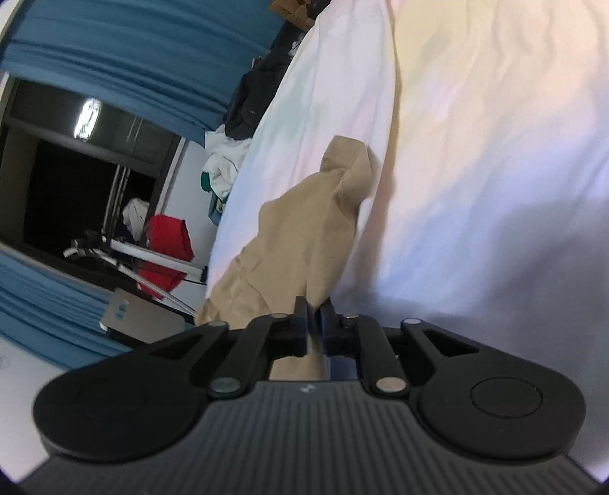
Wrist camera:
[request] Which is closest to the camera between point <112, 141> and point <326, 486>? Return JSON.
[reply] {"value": "point <326, 486>"}
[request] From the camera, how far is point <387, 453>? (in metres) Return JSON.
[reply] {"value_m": 0.04}
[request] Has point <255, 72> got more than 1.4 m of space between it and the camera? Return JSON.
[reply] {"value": false}
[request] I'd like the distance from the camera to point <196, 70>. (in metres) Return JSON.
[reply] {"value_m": 1.41}
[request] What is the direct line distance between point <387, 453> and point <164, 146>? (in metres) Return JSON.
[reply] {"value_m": 2.04}
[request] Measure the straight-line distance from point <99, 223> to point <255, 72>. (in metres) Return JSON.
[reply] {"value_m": 1.62}
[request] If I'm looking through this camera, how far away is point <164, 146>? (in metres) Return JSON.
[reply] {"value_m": 1.67}
